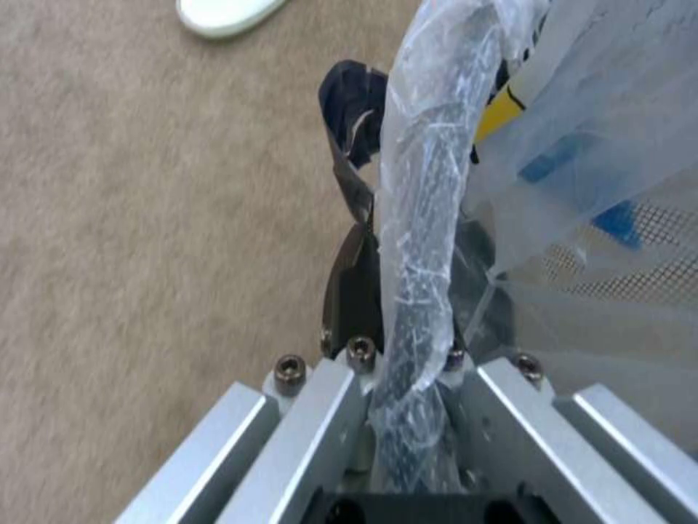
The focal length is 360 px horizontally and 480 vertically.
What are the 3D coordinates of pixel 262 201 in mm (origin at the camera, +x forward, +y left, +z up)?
(424, 104, 56)

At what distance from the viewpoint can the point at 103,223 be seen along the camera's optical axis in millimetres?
409

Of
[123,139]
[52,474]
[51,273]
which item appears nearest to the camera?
[52,474]

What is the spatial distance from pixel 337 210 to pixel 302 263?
2.49 inches

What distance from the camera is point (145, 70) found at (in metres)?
0.473

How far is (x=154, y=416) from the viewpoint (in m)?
0.352

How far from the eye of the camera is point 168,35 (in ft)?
1.612

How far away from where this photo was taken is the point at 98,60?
47.5cm

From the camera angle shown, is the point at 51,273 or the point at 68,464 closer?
the point at 68,464

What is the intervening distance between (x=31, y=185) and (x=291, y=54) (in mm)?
342

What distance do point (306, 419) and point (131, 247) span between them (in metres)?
0.405

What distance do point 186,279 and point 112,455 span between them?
0.481 feet

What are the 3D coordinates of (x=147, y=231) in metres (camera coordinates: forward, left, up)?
(0.408, 0.233, 0.028)

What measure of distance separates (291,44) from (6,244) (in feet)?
1.274

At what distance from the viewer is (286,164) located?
43.9 centimetres

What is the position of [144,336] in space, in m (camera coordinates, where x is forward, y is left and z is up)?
(0.374, 0.218, -0.057)

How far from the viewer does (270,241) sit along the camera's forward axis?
409 millimetres

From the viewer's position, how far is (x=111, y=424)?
1.142ft

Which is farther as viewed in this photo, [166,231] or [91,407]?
[166,231]

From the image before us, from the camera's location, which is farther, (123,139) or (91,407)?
(123,139)

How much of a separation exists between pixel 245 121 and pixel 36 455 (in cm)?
34.4

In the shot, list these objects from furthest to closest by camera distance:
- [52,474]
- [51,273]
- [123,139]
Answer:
1. [123,139]
2. [51,273]
3. [52,474]

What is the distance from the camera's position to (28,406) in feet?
1.148
